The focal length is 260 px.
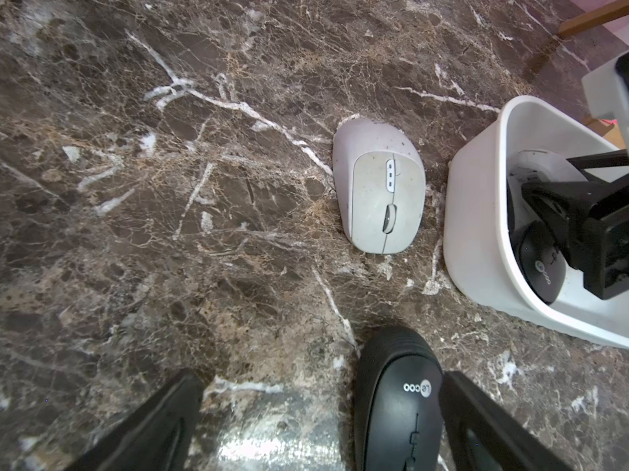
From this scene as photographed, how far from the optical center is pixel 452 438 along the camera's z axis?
8.9 centimetres

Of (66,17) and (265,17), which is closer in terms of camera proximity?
(66,17)

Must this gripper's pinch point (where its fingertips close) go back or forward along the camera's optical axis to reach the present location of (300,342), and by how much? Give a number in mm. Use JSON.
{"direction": "forward", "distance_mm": 79}

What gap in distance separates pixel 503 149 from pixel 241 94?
191 millimetres

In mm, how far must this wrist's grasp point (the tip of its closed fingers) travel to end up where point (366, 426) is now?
86

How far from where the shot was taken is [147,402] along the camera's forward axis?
0.07 m

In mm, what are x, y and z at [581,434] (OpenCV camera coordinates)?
(242, 169, 234)

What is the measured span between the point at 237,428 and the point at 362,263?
12.7 centimetres

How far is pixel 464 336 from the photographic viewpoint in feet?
0.71

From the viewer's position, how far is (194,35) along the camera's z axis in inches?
7.81

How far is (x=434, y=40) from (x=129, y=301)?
1.189 feet

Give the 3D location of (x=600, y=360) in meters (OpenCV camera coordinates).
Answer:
(0.292, 0.119, 0.262)

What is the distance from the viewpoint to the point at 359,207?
180 millimetres

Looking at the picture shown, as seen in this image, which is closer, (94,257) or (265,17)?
(94,257)

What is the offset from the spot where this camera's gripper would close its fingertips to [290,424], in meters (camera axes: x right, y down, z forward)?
(-0.017, 0.059, 0.067)

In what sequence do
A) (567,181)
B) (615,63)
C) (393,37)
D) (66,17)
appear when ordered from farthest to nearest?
1. (393,37)
2. (567,181)
3. (66,17)
4. (615,63)

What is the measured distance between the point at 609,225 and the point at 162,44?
0.31m

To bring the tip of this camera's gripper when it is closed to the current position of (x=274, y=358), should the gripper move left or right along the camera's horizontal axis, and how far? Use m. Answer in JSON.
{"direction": "left", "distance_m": 0.027}

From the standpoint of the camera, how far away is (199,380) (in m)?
0.09

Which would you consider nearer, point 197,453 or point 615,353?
point 197,453

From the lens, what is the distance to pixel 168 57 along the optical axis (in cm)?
18.8

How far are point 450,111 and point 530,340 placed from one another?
222 millimetres

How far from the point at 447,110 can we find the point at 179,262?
0.28m

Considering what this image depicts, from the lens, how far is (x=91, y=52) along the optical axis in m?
0.17

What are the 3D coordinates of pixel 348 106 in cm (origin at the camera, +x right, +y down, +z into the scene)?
(3.0, -10.6, 23.0)

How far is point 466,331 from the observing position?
0.22 m

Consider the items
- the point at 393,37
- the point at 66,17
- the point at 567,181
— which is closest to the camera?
the point at 66,17
